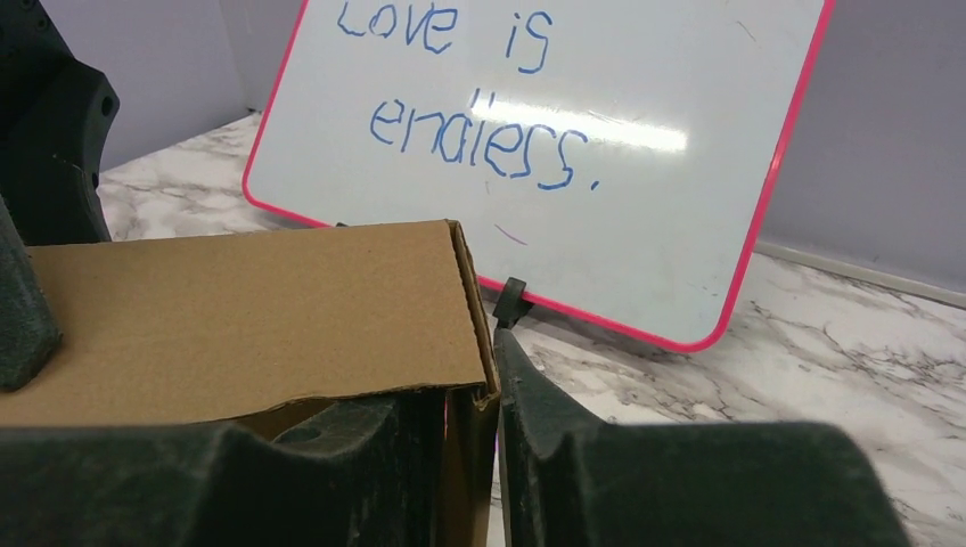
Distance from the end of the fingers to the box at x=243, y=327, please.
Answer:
About 6.7 cm.
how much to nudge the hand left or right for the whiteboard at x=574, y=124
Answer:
Right by 6.9 cm.
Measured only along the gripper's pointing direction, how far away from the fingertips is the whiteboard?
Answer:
About 22.8 cm.
